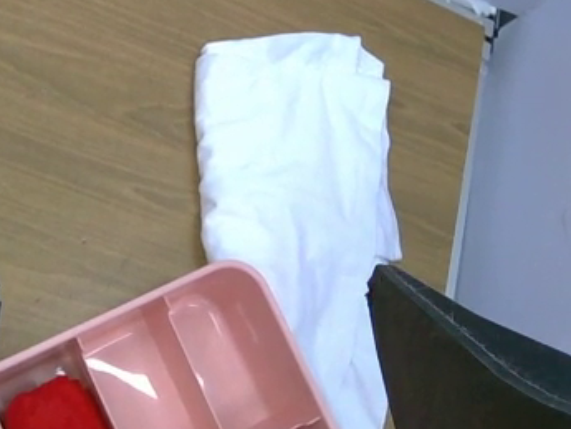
How far away from the viewer does the point at 268,423 sit (centimeters)?
It's about 45.3 cm away.
Compared with the point at 171,290, is the point at 323,85 farther from the camera? True or false?
true
camera to the point at 215,227 distance pls
In centimeters, please.
Estimated at 48.7 cm.
Looking at this photo, what's the depth of the point at 50,260 (centimeters)?
The point at 50,260 sits about 45.7 cm away.
Estimate depth: the point at 134,90. In centimeters, please.
51.8 cm from the camera.
